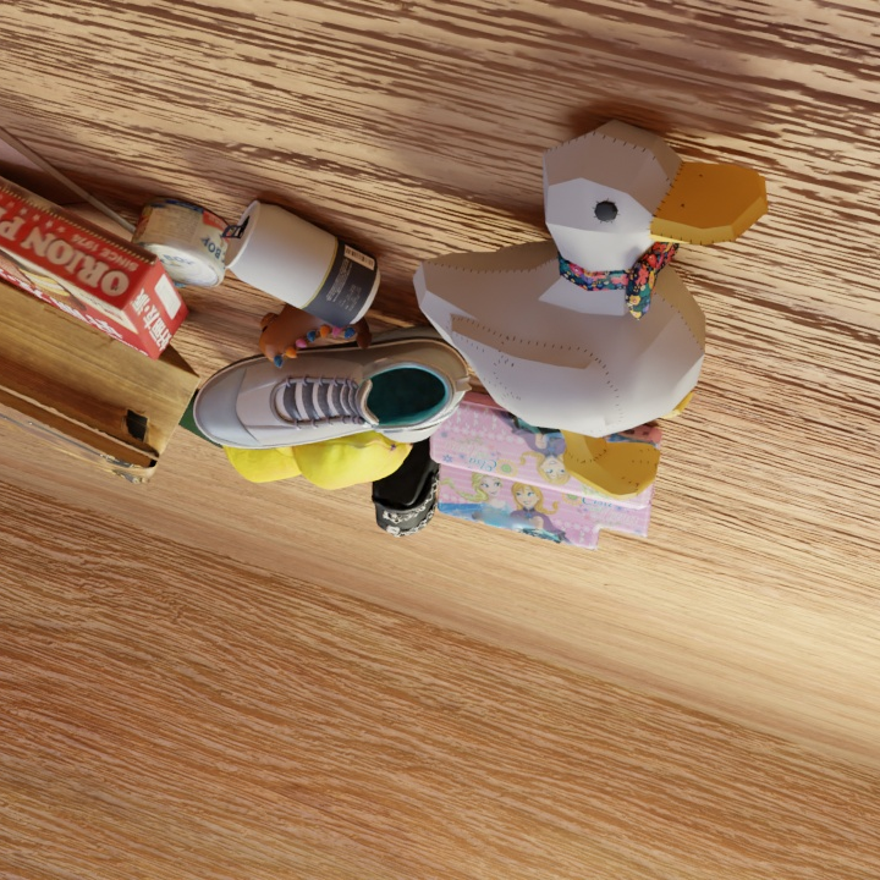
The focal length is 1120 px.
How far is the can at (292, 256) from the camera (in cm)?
88.9
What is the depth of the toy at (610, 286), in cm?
71.8
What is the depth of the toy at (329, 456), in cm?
118.9
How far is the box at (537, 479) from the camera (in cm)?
113.8
